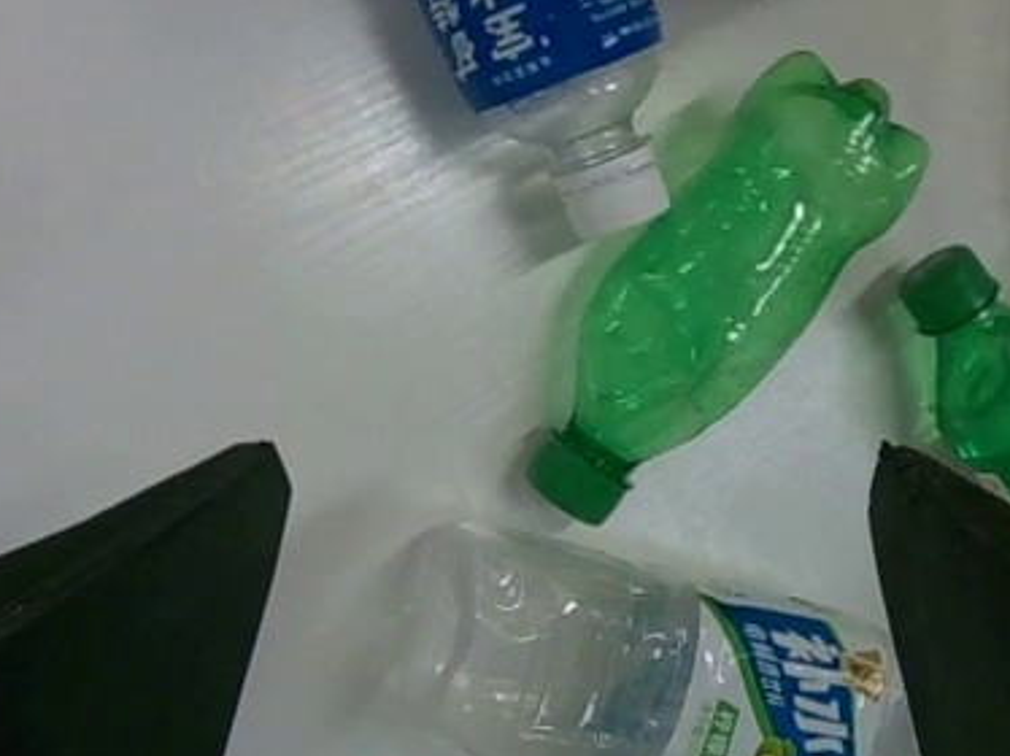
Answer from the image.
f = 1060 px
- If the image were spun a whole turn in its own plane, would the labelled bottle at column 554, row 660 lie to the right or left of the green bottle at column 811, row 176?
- left
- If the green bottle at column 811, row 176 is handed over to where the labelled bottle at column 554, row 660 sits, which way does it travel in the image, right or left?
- left
